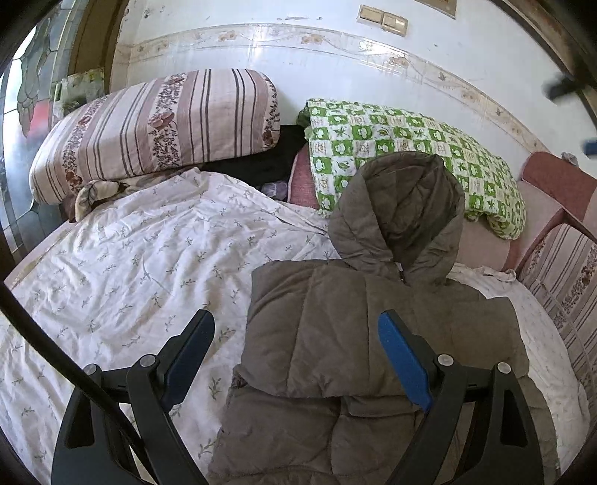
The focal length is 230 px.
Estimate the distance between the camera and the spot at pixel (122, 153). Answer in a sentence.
Seen from the camera, the spot at pixel (122, 153) lies at a depth of 378 mm.
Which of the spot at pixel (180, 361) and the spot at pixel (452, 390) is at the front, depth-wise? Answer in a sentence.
Of the spot at pixel (180, 361) and the spot at pixel (452, 390), the camera is closer to the spot at pixel (452, 390).
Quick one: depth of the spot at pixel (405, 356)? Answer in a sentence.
The estimated depth of the spot at pixel (405, 356) from the camera is 77 mm.
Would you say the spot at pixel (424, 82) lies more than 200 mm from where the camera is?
yes
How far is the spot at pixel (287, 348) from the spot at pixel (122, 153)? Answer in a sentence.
Measured in 3D, the distance from the spot at pixel (287, 348) to the spot at pixel (122, 153) is 531 mm.
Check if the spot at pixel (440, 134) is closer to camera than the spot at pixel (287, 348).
no
